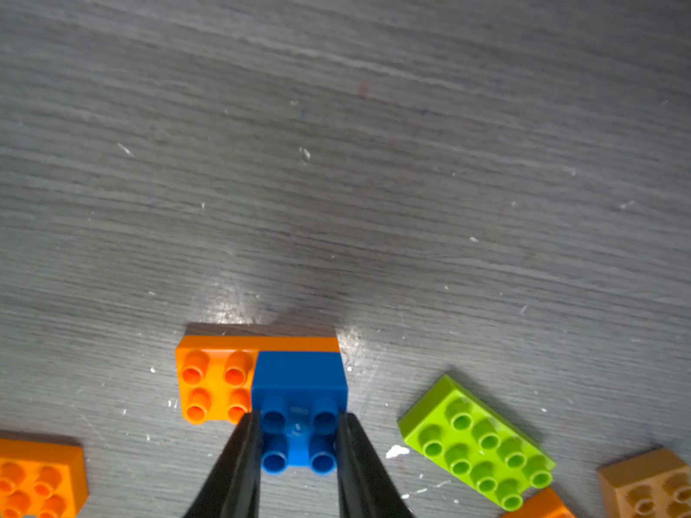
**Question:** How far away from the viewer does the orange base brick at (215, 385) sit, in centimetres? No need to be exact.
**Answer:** 11

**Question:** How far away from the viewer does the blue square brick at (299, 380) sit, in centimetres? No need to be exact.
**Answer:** 9

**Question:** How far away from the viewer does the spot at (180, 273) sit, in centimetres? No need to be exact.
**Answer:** 10

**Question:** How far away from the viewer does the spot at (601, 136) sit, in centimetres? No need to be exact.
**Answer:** 11

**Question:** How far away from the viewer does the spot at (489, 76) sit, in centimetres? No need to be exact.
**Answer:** 10

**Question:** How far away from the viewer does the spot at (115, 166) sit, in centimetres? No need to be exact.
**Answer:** 9

